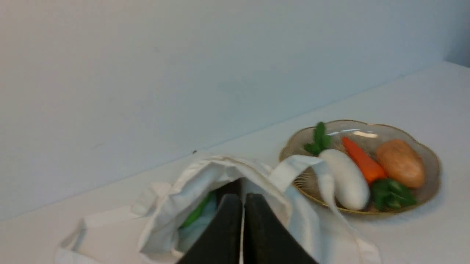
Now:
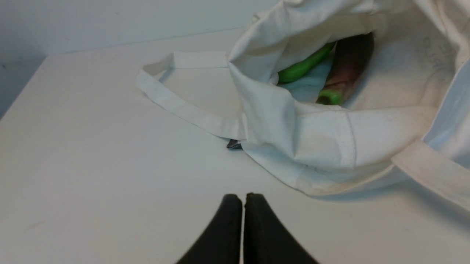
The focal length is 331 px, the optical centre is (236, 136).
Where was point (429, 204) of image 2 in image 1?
out of view
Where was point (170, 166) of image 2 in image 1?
out of view
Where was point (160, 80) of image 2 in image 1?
[74, 247]
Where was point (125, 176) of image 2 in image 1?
out of view
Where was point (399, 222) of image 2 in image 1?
out of view
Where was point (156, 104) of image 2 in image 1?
out of view
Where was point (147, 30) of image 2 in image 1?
[54, 194]
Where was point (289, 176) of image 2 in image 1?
out of view
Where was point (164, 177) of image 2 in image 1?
out of view
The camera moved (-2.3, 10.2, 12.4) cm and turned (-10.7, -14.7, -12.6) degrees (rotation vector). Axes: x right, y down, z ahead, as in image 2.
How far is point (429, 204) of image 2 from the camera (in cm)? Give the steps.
Same point in image 1: out of view, so can't triangulate
Depth ≈ 26.8 cm
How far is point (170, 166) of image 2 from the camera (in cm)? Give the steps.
Same point in image 1: out of view, so can't triangulate
Depth ≈ 32.5 cm
